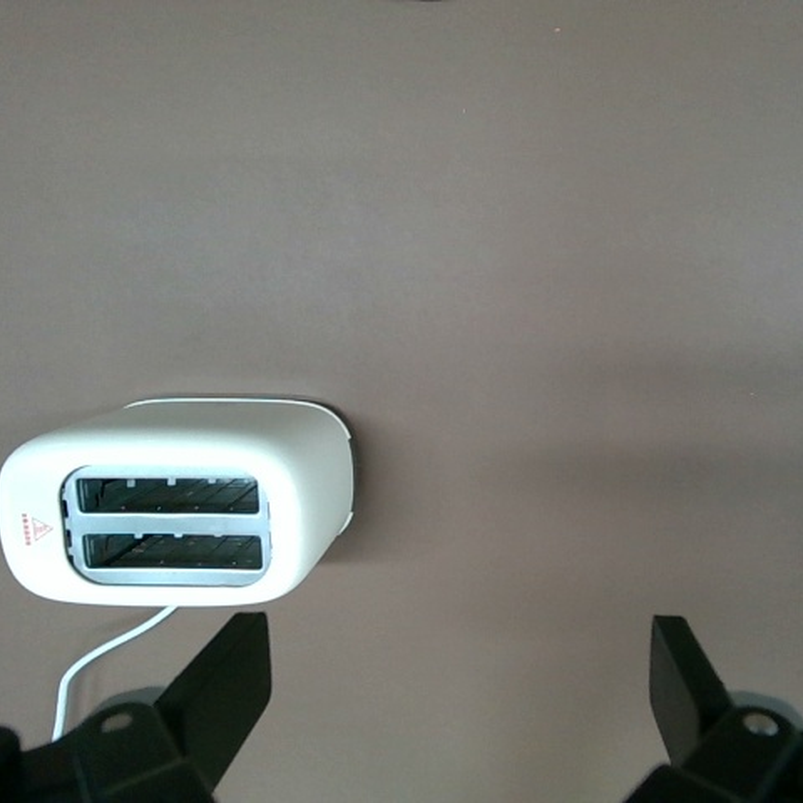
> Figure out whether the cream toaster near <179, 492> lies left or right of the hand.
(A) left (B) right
A
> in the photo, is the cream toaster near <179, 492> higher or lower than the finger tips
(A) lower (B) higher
B
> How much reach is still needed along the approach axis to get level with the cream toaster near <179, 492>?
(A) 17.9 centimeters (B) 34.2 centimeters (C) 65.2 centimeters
B
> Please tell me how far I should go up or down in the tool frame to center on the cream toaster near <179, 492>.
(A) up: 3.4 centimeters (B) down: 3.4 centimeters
B
